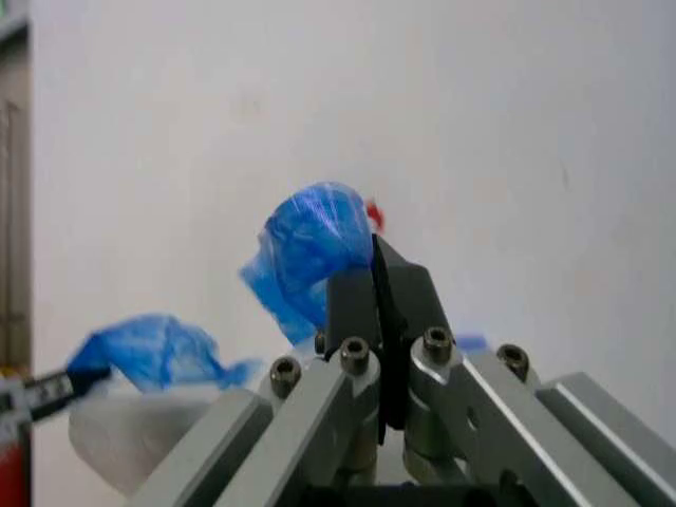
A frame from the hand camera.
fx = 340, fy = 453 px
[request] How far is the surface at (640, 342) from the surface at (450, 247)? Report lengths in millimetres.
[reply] I'd say 223 millimetres.
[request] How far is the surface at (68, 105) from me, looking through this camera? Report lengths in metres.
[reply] That's 0.774 metres.
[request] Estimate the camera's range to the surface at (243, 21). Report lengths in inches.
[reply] Looks like 24.0 inches.
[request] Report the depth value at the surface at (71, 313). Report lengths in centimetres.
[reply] The surface at (71, 313) sits about 72.2 centimetres away.
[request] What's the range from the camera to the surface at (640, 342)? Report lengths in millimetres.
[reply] The depth is 385 millimetres.
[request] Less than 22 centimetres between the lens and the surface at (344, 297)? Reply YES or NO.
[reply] YES
